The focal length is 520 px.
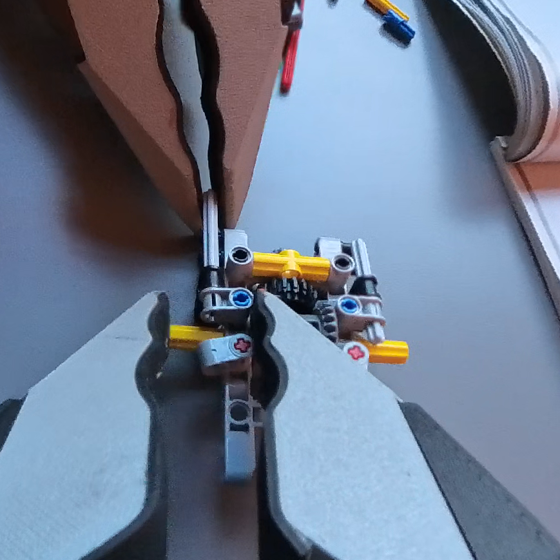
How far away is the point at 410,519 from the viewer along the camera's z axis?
0.072 metres

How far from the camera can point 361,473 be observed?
0.079 metres

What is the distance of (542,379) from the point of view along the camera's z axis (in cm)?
19.0

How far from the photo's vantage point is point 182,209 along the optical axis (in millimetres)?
175

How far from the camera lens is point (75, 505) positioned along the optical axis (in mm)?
67

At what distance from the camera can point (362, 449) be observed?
0.084 metres
